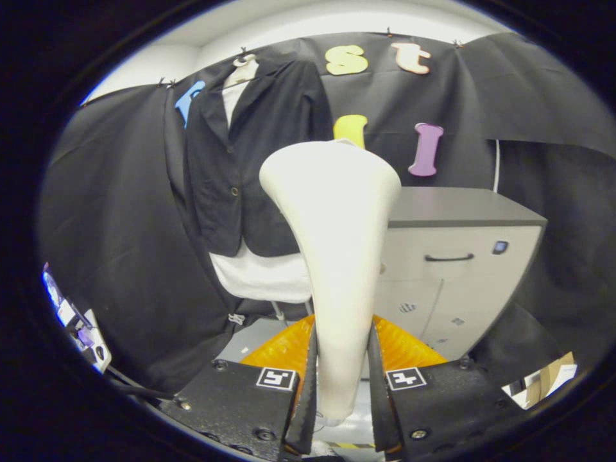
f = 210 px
Q: Depth to the white garment at (260, 276), please.
A: about 60.2 centimetres
Q: So how far away from us is the black jacket at (251, 160) in this picture?
A: about 47.5 centimetres
Q: Would you say pixel (477, 181) or the grey-topped cabinet at (462, 256) is farther from the camera?
A: pixel (477, 181)
Q: Let me know the depth of pixel (444, 192).
A: about 52.2 centimetres
Q: What's the distance from my viewpoint to pixel (300, 267)?
A: about 56.5 centimetres
Q: Now find how far pixel (239, 310) is from the black jacket at (251, 160).
A: about 139.9 centimetres
Q: Less than 80 centimetres between the lens and pixel (257, 213)?
A: yep
